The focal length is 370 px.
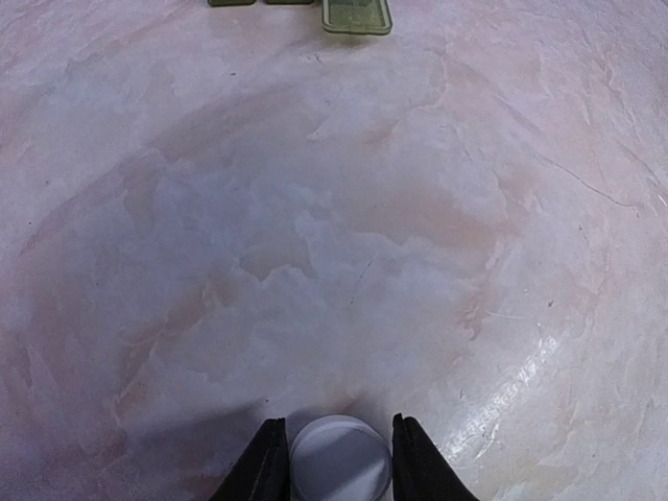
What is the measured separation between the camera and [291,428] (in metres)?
0.10

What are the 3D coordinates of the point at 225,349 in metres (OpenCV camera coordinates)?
(-0.033, 0.030, 0.106)

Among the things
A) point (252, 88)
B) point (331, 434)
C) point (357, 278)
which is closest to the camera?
point (331, 434)

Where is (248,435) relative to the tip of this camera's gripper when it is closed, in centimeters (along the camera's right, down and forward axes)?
(-2.7, 0.4, 0.4)

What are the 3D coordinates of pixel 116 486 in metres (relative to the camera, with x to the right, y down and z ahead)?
(-0.070, 0.076, 0.087)

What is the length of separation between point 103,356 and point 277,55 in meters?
0.14

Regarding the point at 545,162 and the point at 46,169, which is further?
the point at 545,162

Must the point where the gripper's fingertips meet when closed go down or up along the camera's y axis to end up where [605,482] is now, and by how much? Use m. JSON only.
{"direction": "down", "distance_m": 0.042}

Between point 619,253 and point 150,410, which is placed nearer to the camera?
point 150,410

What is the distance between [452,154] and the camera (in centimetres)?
13.6

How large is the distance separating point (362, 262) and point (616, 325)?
0.11m

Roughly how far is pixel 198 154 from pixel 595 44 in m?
0.27

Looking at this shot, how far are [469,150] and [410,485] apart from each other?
12.0cm

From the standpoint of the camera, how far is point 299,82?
0.461 feet

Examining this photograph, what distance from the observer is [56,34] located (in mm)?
145

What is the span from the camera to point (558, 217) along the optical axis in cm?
13.2

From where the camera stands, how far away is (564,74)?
0.541ft

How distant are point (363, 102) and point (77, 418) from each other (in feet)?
0.52

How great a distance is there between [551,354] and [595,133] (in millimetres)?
121

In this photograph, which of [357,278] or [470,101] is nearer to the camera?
[357,278]

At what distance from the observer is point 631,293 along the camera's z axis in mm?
125

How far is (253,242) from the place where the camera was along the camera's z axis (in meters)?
0.12

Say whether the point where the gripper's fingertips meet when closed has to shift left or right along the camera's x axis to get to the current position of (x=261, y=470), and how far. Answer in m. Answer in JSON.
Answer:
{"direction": "left", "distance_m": 0.017}

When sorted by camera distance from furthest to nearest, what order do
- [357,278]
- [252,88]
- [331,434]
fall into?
[252,88] → [357,278] → [331,434]

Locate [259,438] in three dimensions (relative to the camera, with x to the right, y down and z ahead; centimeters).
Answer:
(-1.8, 4.5, 8.0)

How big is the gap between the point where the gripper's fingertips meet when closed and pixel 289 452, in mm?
16

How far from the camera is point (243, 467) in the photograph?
6.8 cm
